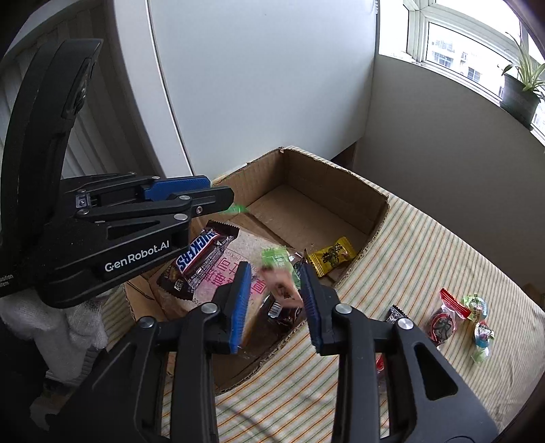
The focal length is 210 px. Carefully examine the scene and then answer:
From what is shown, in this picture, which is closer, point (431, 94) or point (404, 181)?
point (431, 94)

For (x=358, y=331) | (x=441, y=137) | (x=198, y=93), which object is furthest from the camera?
(x=441, y=137)

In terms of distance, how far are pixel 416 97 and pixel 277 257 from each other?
2.083ft

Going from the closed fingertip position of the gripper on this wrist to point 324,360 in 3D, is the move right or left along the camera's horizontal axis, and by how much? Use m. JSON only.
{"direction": "right", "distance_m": 0.046}

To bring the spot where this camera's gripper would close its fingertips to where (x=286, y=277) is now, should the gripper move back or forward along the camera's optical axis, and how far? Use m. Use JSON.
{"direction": "forward", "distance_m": 0.043}

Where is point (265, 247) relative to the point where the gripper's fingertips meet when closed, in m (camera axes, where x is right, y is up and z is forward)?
(-0.008, 0.006, 0.069)

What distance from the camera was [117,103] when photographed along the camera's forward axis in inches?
9.06

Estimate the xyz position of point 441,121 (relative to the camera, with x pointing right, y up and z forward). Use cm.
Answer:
(50.0, 27.8, 42.5)

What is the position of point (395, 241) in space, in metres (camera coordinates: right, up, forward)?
(0.158, -0.034, 0.238)

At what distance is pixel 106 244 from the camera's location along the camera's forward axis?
0.195ft

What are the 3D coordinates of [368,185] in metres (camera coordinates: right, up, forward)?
(0.106, 0.033, 0.217)

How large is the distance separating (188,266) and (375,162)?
74.7 centimetres

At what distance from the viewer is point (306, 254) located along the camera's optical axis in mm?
227

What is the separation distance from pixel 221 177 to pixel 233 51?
0.20 m

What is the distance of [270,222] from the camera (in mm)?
267

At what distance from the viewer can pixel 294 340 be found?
0.17 meters

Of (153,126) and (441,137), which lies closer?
(153,126)

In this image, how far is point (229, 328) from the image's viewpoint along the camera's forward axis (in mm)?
69

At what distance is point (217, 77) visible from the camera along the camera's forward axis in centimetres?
22.8

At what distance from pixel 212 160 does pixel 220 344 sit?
11.14 inches

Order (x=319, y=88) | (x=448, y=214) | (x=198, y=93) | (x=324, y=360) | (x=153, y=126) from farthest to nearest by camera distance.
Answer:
(x=448, y=214) > (x=319, y=88) > (x=198, y=93) > (x=153, y=126) > (x=324, y=360)

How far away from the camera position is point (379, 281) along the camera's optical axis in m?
0.20

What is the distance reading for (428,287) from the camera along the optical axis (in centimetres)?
18.9

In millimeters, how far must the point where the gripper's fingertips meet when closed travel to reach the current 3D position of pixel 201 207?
63

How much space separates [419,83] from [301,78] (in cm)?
40.5

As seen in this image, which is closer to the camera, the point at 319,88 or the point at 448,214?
the point at 319,88

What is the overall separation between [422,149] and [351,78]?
327 millimetres
